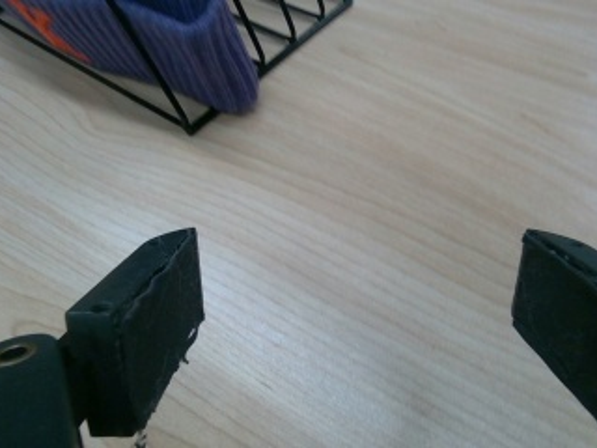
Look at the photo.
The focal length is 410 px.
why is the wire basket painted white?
It isn't white, the wire is black.
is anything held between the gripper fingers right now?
No, the gap between the fingers is empty.
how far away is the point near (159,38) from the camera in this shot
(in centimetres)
18.3 cm
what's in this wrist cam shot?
Two dark gripper fingers are over a light wood-grain surface, with part of a black wire basket holding a ribbed purple-blue fabric item at the top left.
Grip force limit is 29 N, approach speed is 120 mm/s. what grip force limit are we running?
The grip force limit is 29 N.
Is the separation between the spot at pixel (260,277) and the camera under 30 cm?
yep
